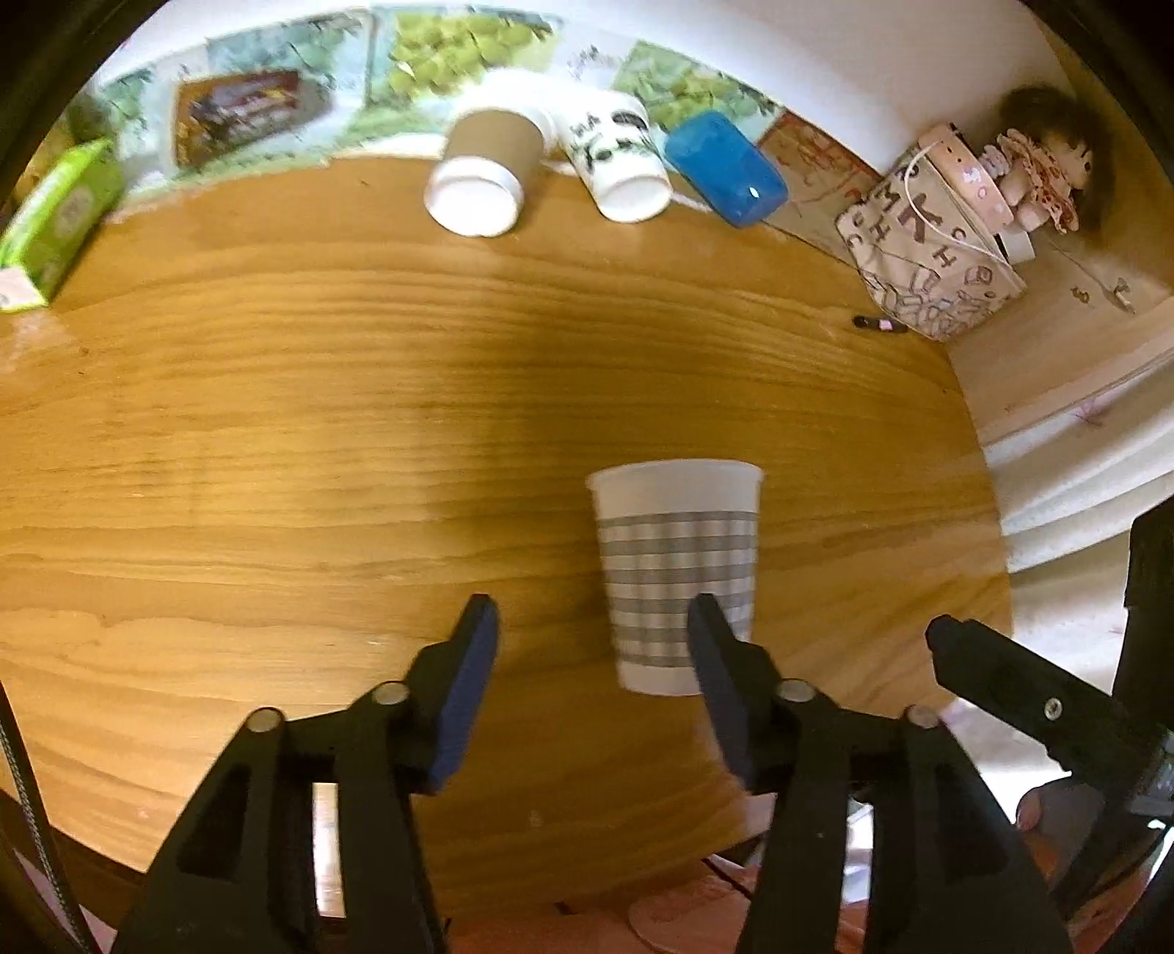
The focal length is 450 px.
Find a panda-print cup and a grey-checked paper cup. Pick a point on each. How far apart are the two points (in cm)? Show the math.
Panda-print cup: at (605, 137), depth: about 22.8 cm
Grey-checked paper cup: at (679, 525), depth: about 14.6 cm
Offset across the image: about 24.2 cm
Depth offset = 22.8 - 14.6 = 8.2 cm
Distance = sqrt(offset across the image^2 + depth offset^2) = sqrt(24.2^2 + 8.2^2) = 25.6 cm
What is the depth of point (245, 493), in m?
0.155
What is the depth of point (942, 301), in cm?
35.5
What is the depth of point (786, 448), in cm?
26.6
